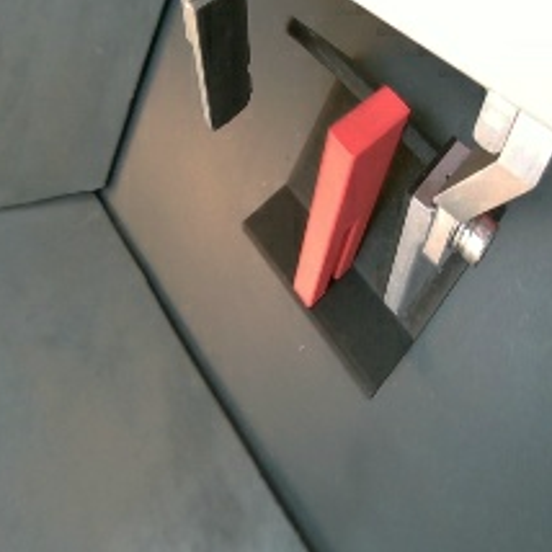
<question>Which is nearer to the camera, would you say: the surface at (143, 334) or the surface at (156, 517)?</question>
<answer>The surface at (156, 517), by the look of it.</answer>
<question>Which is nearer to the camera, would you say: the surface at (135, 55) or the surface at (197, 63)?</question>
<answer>The surface at (197, 63), by the look of it.</answer>
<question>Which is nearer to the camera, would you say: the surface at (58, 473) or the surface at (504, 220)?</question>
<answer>The surface at (504, 220), by the look of it.</answer>
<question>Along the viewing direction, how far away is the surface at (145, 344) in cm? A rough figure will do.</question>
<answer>Close to 36 centimetres.</answer>
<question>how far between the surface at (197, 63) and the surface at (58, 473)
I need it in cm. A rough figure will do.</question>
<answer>The distance is about 29 centimetres.</answer>
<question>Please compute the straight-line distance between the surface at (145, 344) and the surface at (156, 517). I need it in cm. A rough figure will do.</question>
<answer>I'd say 11 centimetres.</answer>
